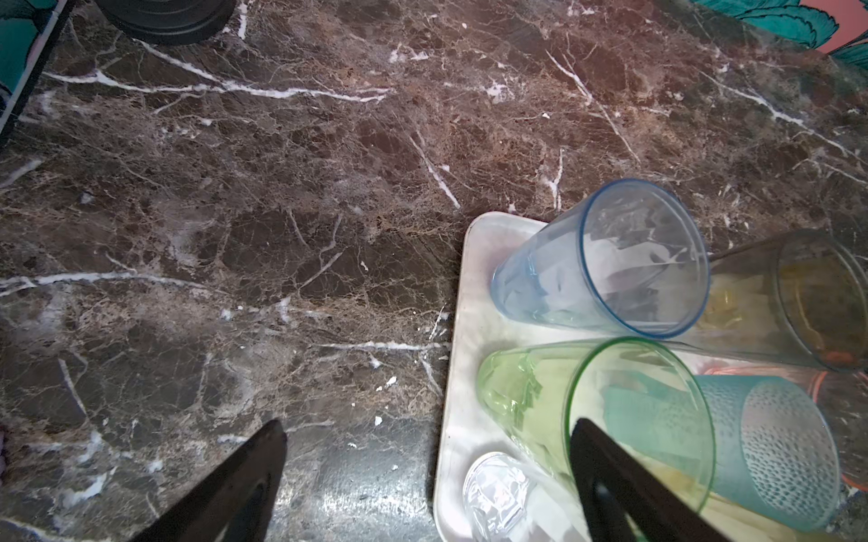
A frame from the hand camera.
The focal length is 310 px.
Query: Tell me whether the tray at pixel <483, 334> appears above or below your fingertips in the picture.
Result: Above.
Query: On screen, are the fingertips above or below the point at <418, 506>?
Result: Above.
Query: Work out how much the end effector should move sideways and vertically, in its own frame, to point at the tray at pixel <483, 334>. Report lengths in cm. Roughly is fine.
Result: 5 cm right and 9 cm down.
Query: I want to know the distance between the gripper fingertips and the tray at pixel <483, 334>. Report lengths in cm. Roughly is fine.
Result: ~19 cm.
